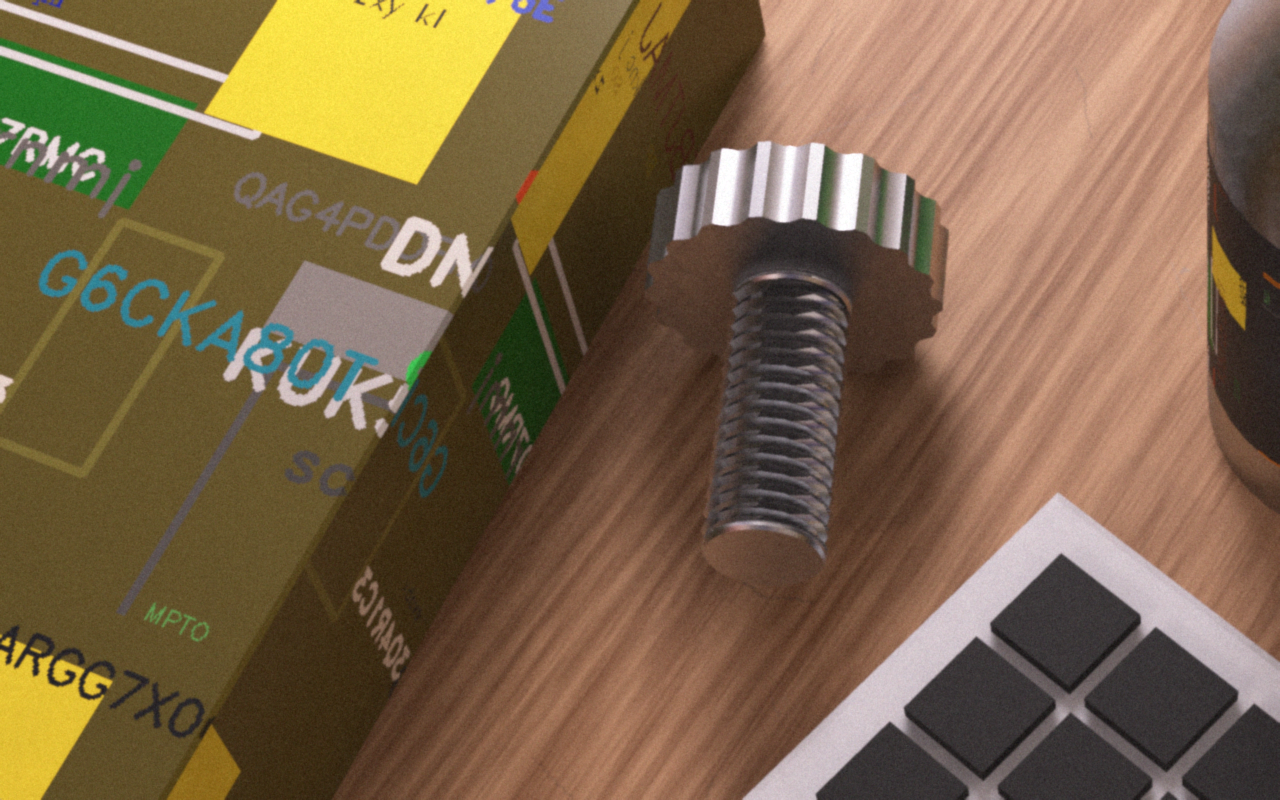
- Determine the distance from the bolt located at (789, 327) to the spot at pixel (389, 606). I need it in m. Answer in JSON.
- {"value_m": 0.076}
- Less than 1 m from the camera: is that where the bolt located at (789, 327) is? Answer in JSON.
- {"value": true}
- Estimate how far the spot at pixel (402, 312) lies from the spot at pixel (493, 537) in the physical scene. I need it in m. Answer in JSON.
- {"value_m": 0.053}
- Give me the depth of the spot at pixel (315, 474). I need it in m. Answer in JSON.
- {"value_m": 0.470}
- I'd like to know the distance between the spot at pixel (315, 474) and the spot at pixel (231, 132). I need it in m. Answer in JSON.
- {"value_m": 0.067}
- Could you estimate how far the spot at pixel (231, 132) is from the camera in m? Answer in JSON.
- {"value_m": 0.506}
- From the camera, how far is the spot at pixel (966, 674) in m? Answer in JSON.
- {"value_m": 0.476}
